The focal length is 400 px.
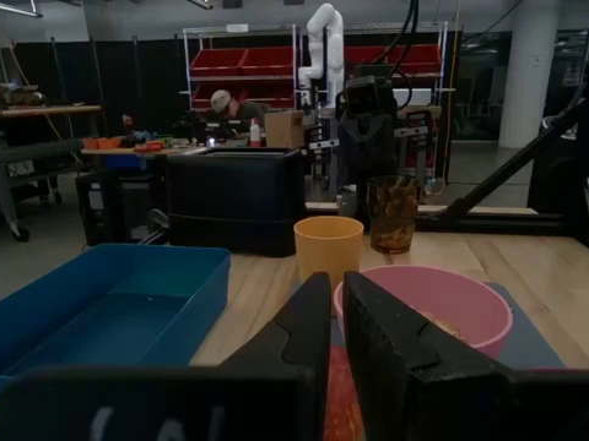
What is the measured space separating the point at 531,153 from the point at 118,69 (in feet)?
16.331

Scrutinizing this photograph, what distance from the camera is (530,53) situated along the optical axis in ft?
15.477

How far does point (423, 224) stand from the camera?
0.761 m

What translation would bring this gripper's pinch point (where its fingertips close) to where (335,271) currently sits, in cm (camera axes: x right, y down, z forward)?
(3.3, 3.6, 33.2)

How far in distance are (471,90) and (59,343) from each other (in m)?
5.436

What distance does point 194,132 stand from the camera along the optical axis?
338.3 centimetres

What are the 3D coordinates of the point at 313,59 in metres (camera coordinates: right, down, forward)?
(0.130, -1.091, 2.690)

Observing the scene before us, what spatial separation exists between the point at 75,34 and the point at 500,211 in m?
5.422

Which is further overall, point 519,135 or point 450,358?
point 519,135

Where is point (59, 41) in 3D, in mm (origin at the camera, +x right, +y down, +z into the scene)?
(-2776, -2125, 4752)

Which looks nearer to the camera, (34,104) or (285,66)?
(34,104)

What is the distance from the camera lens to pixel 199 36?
4654 millimetres

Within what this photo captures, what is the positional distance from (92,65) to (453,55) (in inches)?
164.27

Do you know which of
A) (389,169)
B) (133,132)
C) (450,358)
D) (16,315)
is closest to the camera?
(450,358)

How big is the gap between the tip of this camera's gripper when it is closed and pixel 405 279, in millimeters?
336

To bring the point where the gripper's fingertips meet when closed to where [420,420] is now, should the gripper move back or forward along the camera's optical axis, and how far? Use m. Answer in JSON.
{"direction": "back", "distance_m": 0.053}

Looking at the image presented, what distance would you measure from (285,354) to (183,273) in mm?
479

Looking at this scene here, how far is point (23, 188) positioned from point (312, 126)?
9.673 ft

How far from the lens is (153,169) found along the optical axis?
3304mm

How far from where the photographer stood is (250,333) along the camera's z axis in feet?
1.466

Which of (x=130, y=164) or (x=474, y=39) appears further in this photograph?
(x=474, y=39)

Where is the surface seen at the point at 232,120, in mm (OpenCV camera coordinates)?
(-521, -844, 3380)

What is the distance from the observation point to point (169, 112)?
15.510ft

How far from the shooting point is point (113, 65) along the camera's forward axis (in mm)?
4676

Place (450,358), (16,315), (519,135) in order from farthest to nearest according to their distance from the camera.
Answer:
1. (519,135)
2. (16,315)
3. (450,358)

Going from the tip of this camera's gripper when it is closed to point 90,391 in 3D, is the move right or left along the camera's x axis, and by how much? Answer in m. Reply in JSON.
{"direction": "left", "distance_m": 0.031}

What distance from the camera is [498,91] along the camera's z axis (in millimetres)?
4895
